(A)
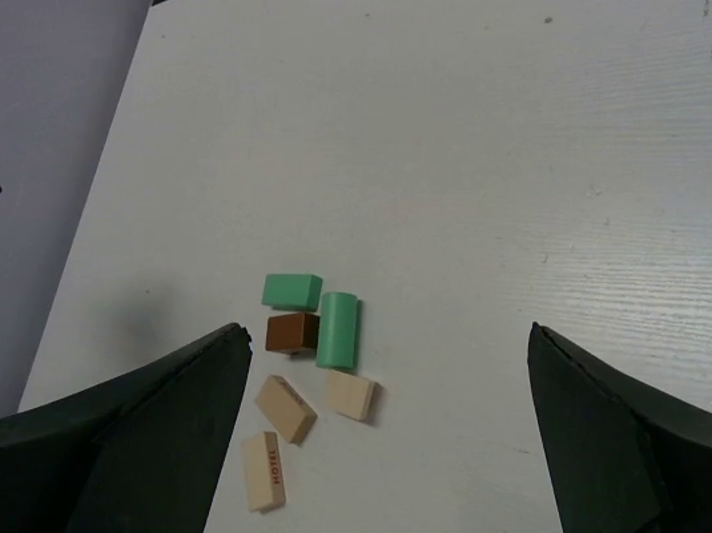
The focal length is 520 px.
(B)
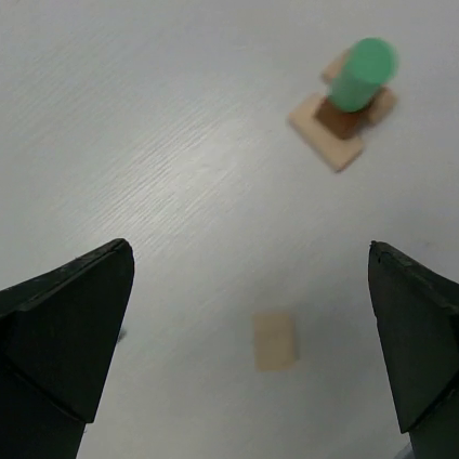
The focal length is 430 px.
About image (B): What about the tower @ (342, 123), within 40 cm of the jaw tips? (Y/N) Y
